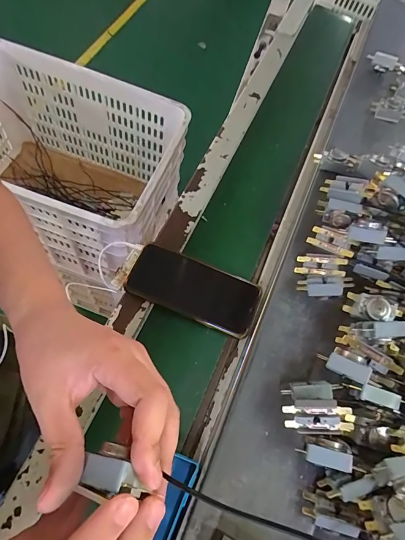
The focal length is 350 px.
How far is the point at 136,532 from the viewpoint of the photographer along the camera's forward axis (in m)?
0.16

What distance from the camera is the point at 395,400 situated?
32.4 cm

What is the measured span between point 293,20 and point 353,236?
22.04 inches

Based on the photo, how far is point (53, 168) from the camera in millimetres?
966

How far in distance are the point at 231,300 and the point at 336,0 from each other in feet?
3.82

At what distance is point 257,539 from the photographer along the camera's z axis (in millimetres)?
309

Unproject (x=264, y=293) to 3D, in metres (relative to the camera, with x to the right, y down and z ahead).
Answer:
(0.082, 0.032, 0.454)

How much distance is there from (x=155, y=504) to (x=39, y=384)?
0.09 metres

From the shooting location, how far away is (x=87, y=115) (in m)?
0.85

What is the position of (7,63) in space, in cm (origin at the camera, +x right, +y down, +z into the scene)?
(-43.0, -45.3, 77.4)

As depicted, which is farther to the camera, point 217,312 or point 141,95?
point 141,95

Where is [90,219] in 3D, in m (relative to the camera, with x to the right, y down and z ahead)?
(-0.202, -0.091, 0.626)

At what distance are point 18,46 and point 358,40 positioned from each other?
71.1 cm

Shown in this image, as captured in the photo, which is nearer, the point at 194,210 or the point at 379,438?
the point at 379,438

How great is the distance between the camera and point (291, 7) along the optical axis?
0.72 metres

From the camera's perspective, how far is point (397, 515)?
0.28 metres

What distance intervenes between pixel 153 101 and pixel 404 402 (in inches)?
28.09

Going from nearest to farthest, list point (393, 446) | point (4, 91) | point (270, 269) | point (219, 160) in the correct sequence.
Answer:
point (393, 446)
point (270, 269)
point (219, 160)
point (4, 91)

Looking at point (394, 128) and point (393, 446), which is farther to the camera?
point (394, 128)

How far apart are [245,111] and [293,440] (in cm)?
51.2

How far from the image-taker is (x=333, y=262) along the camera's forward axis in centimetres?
41.6

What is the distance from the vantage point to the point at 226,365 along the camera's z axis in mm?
406

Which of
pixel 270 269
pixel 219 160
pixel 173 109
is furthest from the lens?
pixel 173 109
